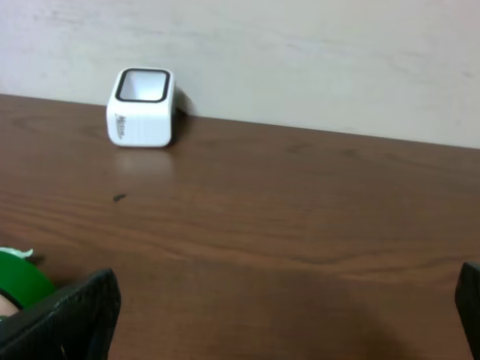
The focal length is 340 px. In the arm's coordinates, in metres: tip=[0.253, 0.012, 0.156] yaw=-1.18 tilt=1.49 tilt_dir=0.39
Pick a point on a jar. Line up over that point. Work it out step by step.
Jar: pixel (1, 284)
Going straight down, the gripper lands: below the picture
Gap right in the picture ≈ -0.169 m
Gap up in the picture ≈ 0.080 m
Picture right, in the arm's axes = (cos(yaw), sin(yaw)) = (cos(-1.18), sin(-1.18)) = (0.381, -0.925)
Picture up, in the arm's axes = (-sin(yaw), cos(yaw)) = (0.925, 0.381)
Move = gap right × picture right + gap up × picture up = -0.169 × (0.381, -0.925) + 0.080 × (0.925, 0.381) = (0.010, 0.187) m
New position = tip + move = (0.253, 0.012) + (0.010, 0.187) = (0.263, 0.199) m
Distance to move = √(0.010² + 0.187²) = 0.187 m
Lined up to begin with (within 0.02 m)? 0.187 ≥ 0.02, so no
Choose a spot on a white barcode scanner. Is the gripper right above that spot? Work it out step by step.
White barcode scanner: pixel (138, 108)
Going straight down, the gripper lands: below the picture
Gap right in the picture ≈ -0.199 m
Gap up in the picture ≈ 0.384 m
Picture right, in the arm's axes = (cos(yaw), sin(yaw)) = (cos(-1.18), sin(-1.18)) = (0.381, -0.925)
Picture up, in the arm's axes = (-sin(yaw), cos(yaw)) = (0.925, 0.381)
Move = gap right × picture right + gap up × picture up = -0.199 × (0.381, -0.925) + 0.384 × (0.925, 0.381) = (0.279, 0.330) m
New position = tip + move = (0.253, 0.012) + (0.279, 0.330) = (0.532, 0.342) m
Distance to move = √(0.279² + 0.330²) = 0.432 m
Lined up (within 0.02 m)? 0.432 ≥ 0.02, so no
